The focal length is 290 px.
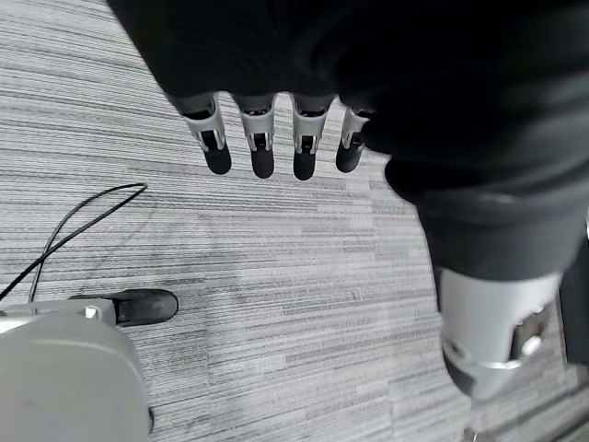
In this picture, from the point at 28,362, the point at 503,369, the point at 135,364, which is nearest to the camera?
the point at 503,369

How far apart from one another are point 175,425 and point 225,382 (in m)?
0.117

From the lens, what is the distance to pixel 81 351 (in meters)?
0.152

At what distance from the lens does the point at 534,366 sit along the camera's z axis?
44.51 inches

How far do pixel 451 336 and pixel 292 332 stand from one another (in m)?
0.657

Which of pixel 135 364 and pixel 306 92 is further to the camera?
pixel 135 364

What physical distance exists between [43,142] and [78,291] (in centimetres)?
28.6

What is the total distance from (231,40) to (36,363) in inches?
6.52

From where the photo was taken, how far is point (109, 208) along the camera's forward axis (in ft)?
1.866

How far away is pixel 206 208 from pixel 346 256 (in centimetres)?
38.0

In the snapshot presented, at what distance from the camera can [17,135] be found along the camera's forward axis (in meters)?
0.522

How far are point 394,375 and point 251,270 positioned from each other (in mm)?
509

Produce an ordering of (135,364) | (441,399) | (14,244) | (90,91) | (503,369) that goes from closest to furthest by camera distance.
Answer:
(503,369)
(135,364)
(14,244)
(90,91)
(441,399)

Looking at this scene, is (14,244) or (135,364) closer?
(135,364)

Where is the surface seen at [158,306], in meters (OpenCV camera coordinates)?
(-0.273, 0.131, 0.558)

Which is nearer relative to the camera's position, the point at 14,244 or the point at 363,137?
the point at 363,137

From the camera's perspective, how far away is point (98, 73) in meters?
0.583

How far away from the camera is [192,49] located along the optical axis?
0.065 m

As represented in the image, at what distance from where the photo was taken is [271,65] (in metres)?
0.067

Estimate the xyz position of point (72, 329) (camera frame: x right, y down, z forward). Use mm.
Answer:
(-130, 52, 165)

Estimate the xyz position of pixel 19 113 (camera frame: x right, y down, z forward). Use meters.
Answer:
(-0.516, -0.230, 0.526)

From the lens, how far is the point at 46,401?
0.423ft

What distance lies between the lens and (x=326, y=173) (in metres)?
0.775
